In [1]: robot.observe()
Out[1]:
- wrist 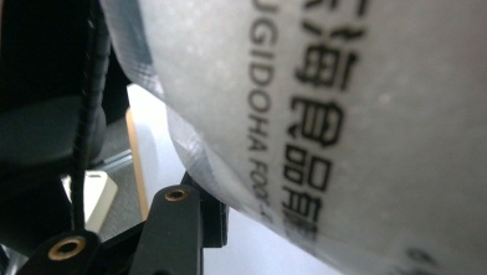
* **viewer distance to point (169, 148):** 275 mm
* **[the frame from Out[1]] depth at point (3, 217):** 198 mm
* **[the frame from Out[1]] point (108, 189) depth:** 1116 mm
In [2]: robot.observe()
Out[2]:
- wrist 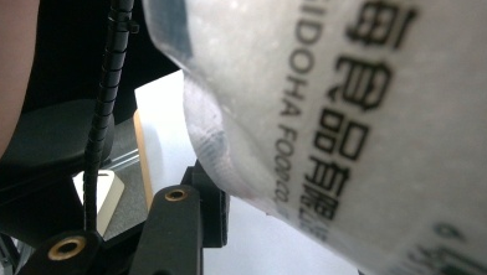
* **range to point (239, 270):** 193 mm
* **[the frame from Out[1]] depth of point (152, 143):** 286 mm
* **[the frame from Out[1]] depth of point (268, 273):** 178 mm
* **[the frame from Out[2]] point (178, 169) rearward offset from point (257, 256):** 74 mm
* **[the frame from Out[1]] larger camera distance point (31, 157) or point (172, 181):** Point (172, 181)
